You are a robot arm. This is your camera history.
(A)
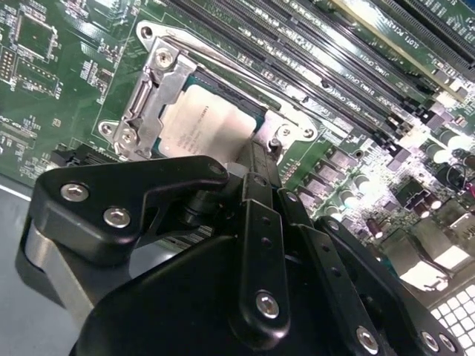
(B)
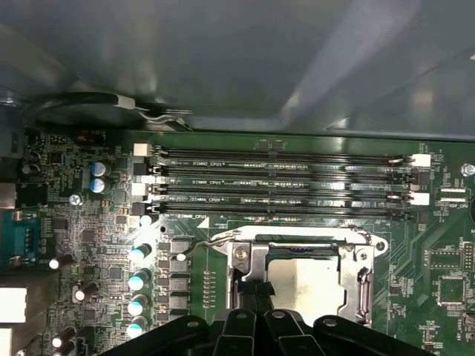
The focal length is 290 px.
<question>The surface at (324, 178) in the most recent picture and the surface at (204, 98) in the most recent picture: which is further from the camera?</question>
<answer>Of the two, the surface at (324, 178) in the most recent picture and the surface at (204, 98) in the most recent picture, the farther is the surface at (324, 178) in the most recent picture.</answer>
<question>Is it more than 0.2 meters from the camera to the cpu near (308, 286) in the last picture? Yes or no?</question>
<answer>no</answer>
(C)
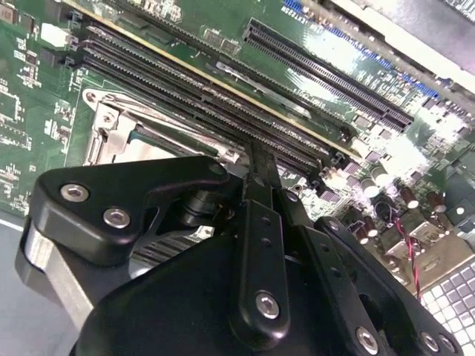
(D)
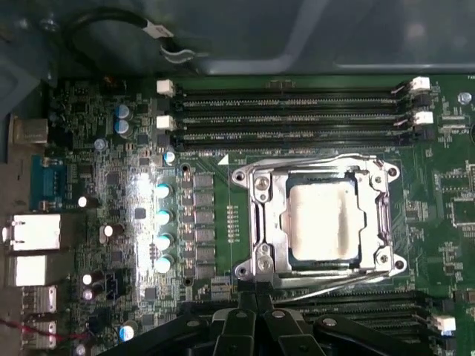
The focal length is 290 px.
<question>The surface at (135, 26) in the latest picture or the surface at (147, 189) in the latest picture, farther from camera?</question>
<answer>Between the surface at (135, 26) in the latest picture and the surface at (147, 189) in the latest picture, the more distant from the lens is the surface at (147, 189) in the latest picture.</answer>
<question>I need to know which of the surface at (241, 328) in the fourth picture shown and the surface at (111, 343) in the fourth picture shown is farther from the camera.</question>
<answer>For the surface at (241, 328) in the fourth picture shown versus the surface at (111, 343) in the fourth picture shown, the deeper object is the surface at (111, 343) in the fourth picture shown.</answer>
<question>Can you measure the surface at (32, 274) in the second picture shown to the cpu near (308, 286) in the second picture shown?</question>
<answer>The estimated distance from the cpu near (308, 286) in the second picture shown to the surface at (32, 274) in the second picture shown is 0.151 meters.</answer>
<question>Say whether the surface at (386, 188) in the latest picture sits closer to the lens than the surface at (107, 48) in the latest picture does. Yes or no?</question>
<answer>no</answer>
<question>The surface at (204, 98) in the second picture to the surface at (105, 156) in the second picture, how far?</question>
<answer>The distance separating the surface at (204, 98) in the second picture and the surface at (105, 156) in the second picture is roughly 0.079 meters.</answer>
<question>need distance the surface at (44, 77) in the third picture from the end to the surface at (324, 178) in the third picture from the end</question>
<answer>distance from the surface at (44, 77) in the third picture from the end to the surface at (324, 178) in the third picture from the end is roughly 0.141 meters</answer>
